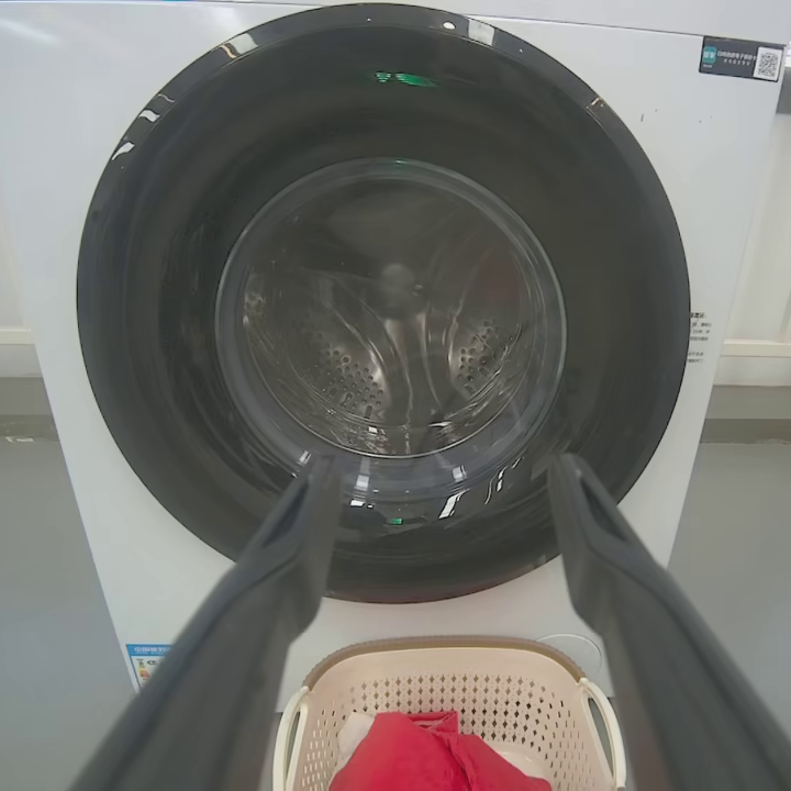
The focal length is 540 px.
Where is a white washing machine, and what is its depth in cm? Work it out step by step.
Location: (378, 215)
Edge pixels: (36, 343), (720, 343)
Apparent span = 720 - 36 = 684 px
Real span ≈ 60.4 cm
Depth = focal length × real span / apparent span = 540 × 60.4 / 684 = 47.7 cm
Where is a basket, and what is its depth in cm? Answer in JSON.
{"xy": [519, 693], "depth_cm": 61.5}
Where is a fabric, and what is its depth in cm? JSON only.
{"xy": [416, 756], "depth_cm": 50.7}
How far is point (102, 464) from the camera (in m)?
0.49
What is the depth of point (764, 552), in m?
1.02
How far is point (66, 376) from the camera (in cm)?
45.8
